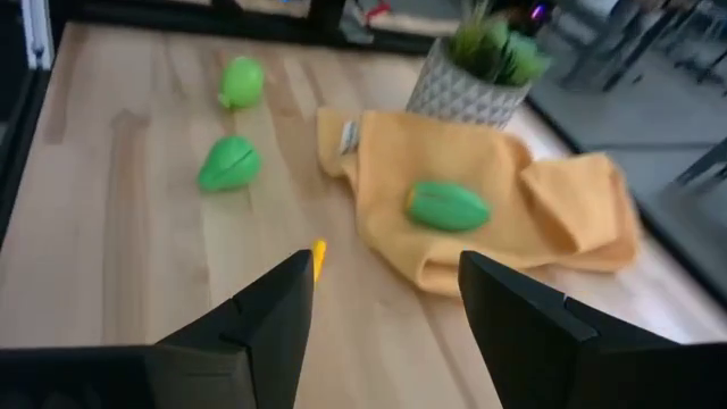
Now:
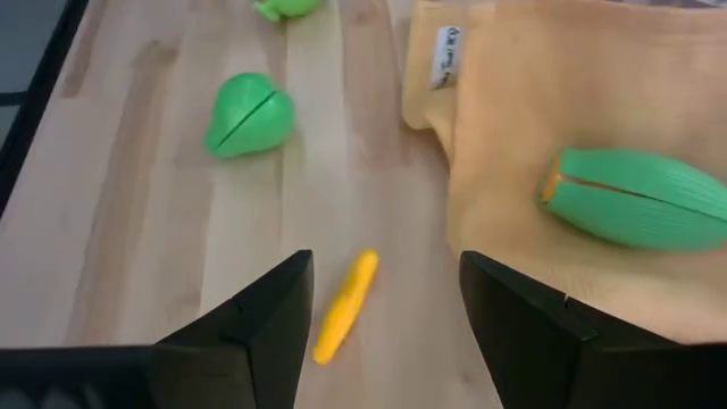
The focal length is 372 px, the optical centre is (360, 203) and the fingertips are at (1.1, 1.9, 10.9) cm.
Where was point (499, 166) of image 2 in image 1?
[383, 192]
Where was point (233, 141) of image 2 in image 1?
[222, 178]
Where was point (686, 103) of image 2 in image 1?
[458, 162]
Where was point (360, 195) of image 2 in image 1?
[304, 213]
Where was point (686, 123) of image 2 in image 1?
[459, 170]
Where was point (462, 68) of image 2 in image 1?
[361, 143]
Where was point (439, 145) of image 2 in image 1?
[347, 184]
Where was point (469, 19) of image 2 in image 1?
[363, 119]
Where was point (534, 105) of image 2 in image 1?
[397, 162]
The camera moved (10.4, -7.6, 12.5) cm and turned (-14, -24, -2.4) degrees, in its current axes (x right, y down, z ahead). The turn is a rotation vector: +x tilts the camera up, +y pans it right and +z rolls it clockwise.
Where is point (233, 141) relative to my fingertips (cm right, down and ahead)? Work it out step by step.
Same point in image 1: (222, 178)
Lens distortion: small
Without the rotation = (222, 178) rotated by (14, 24, 2.4) degrees = (385, 84)
Disparity in x = 385 − 233 = 152 px
Pixels from centre = 385 − 360 = 25 px
Depth = (focal length × move right − pixels from centre × move ahead) / disparity = (372 × 10.4 − 25 × 12.5) / 152 = (3868.8 − 312.5) / 152 = 3556.3 / 152 = 23.4 cm
Right of the camera = (x − centre x) × depth / focal length = (233 − 360) × 23.4 / 372 = -8.0 cm
Down from the camera = (y − centre y) × depth / focal length = (141 − 203) × 23.4 / 372 = -3.9 cm
From the fingertips = (right, down, depth) − fingertips = (-8.0, -3.9, 23.4) − (1.1, 1.9, 10.9) = (-9.1, -5.8, 12.5) cm
Between the fingers? no
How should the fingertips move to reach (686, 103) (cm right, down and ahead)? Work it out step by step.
Same point in image 1: (458, 162)
Lens distortion: small
Without the rotation = (458, 162) rotated by (14, 24, 2.4) degrees = (680, 50)
Disparity in y = 50 − 103 = -53 px
Pixels from centre = 50 − 203 = -153 px
Depth = (focal length × move down − pixels from centre × move ahead) / disparity = (372 × (-7.6) − (-153) × 12.5) / (-53) = (-2827.2 − (-1912.5)) / (-53) = -914.7 / (-53) = 17.3 cm
Right of the camera ≈ 15.4 cm
Down from the camera ≈ -4.7 cm
From the fingertips = (right, down, depth) − fingertips = (15.4, -4.7, 17.3) − (1.1, 1.9, 10.9) = (14.3, -6.6, 6.4) cm
Between the fingers? no
